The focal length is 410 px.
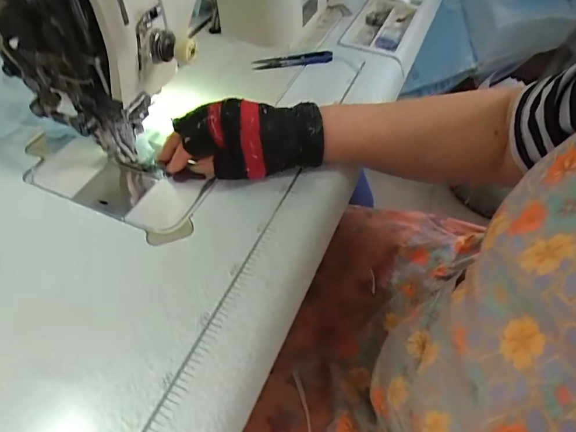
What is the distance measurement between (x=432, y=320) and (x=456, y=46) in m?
1.283

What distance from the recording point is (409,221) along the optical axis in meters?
0.575

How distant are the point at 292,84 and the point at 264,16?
0.084 metres

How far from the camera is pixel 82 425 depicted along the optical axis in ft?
0.889

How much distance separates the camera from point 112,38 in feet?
0.959

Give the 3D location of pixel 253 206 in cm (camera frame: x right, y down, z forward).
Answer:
(-3.3, -0.9, 39.0)

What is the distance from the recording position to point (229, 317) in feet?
1.051

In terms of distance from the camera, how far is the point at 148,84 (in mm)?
383

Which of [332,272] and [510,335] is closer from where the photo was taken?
[510,335]

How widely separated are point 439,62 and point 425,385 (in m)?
1.307

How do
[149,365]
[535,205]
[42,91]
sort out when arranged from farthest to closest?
[42,91]
[149,365]
[535,205]

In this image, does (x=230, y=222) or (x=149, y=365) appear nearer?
(x=149, y=365)

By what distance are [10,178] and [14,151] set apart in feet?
0.121

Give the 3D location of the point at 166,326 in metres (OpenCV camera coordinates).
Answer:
(-0.094, 0.086, 0.318)

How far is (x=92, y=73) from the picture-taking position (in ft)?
1.087

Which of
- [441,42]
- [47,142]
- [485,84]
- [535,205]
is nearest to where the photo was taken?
[535,205]

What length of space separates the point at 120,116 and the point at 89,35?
6.8cm

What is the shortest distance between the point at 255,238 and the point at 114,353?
0.145 metres

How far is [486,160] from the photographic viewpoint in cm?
39.5

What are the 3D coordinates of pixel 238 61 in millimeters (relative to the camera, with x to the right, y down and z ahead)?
(-62, -193, 514)

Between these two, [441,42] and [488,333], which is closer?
[488,333]

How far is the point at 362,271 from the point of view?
1.821 ft

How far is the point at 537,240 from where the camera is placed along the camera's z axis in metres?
0.239
